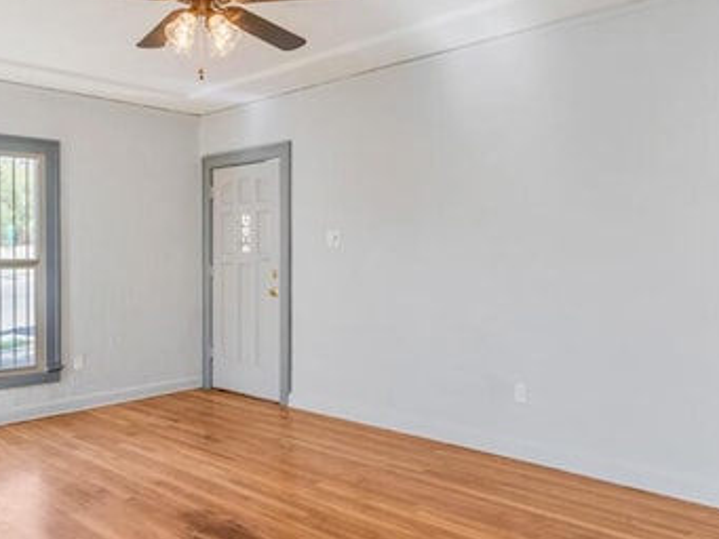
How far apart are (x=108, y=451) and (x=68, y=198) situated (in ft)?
7.47

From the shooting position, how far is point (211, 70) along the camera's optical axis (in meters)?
4.92

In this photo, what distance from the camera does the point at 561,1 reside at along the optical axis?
3.69 metres

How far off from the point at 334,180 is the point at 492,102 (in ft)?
4.75

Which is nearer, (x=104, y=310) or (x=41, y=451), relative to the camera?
(x=41, y=451)

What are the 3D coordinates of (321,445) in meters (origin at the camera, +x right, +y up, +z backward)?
(-0.27, -1.23, -4.40)

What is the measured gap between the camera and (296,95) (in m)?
5.46

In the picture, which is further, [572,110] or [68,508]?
[572,110]

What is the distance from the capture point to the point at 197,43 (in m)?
4.30

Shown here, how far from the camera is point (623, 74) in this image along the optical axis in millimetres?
3785

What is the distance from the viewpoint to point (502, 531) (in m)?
3.06

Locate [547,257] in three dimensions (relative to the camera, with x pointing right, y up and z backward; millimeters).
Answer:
(1145, 64, -4062)

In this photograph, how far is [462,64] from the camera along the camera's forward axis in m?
4.43

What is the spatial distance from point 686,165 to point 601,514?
6.18ft

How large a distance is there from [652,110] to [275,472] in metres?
2.99

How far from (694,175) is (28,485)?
4076 millimetres

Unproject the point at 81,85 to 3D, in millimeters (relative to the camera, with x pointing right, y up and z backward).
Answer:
(-2276, 1497, -5125)

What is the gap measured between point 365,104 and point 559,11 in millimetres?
1602

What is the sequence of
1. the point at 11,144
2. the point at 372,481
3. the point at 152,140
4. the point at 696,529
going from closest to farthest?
the point at 696,529, the point at 372,481, the point at 11,144, the point at 152,140

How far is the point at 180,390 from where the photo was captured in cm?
607

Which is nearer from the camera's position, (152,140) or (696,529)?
(696,529)

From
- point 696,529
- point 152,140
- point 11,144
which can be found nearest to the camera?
point 696,529

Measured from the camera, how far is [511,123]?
13.8 ft
